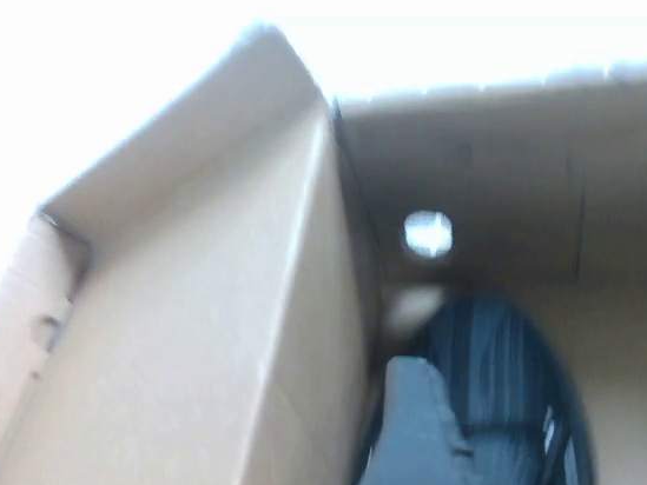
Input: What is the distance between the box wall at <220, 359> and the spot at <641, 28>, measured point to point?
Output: ~395 mm
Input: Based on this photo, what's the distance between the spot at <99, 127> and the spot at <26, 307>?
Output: 132 mm or so.
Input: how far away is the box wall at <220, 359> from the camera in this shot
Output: Maybe 271 mm.
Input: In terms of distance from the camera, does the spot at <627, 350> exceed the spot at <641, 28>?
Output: no
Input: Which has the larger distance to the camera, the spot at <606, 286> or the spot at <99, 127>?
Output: The spot at <99, 127> is the farther one.
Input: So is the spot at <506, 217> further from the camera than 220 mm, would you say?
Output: yes
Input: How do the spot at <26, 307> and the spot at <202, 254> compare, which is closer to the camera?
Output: The spot at <202, 254> is closest.
